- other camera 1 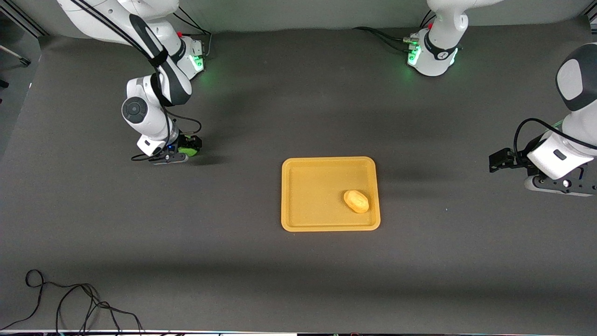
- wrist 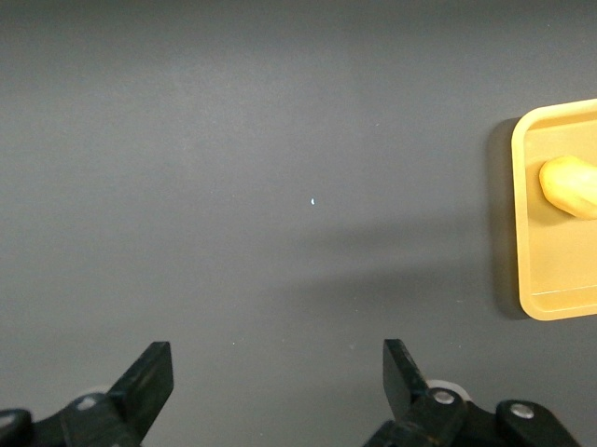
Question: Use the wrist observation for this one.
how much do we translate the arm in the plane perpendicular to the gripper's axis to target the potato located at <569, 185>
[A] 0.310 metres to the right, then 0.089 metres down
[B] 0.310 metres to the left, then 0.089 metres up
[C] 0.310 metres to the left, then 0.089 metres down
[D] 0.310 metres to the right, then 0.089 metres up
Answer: [D]

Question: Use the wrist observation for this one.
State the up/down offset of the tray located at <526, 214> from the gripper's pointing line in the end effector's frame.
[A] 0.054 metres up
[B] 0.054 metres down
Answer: [A]

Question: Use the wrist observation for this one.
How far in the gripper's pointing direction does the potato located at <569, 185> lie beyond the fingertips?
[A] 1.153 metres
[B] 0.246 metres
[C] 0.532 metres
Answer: [B]

